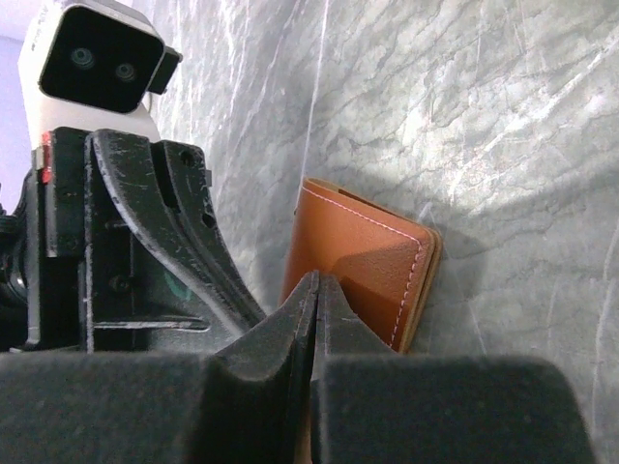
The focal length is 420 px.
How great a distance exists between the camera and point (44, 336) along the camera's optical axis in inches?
6.60

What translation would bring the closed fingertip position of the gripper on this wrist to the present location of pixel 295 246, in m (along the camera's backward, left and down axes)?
(-0.026, 0.010, -0.012)

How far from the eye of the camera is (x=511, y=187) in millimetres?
111

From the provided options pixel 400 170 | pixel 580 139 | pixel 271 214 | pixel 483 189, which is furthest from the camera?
pixel 271 214

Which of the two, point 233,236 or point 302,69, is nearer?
point 302,69

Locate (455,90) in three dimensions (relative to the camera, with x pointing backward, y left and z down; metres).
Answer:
(-0.128, -0.046, -0.044)

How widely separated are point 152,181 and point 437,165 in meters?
0.114

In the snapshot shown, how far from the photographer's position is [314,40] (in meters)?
0.201

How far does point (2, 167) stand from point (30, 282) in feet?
2.337

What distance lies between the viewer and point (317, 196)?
162 mm

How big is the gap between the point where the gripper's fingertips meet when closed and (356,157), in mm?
55

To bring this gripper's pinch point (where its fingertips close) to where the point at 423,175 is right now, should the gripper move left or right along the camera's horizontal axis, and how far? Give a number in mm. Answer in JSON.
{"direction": "right", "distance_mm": 33}

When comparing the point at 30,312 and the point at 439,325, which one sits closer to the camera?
the point at 439,325

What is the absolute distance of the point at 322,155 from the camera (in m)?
0.191

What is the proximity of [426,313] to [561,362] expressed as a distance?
4.4cm

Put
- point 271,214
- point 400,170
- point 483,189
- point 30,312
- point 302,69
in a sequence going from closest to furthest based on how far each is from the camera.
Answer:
point 483,189, point 400,170, point 30,312, point 302,69, point 271,214

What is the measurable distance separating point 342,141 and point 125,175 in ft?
0.290

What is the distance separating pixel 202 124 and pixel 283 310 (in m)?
0.270

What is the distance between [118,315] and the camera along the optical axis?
17.2cm

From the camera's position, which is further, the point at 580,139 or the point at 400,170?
the point at 400,170

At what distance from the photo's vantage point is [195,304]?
6.12 inches

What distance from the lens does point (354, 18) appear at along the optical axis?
0.175m

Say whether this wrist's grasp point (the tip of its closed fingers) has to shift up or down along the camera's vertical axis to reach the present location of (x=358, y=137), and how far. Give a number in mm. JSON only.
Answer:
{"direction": "up", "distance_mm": 56}

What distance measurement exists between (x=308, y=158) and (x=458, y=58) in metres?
0.090

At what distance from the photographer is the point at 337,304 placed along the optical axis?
0.110m

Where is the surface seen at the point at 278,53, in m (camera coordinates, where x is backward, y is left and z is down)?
(-0.234, 0.017, -0.099)

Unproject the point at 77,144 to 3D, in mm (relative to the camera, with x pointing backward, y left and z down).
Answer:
(-172, 92, -35)
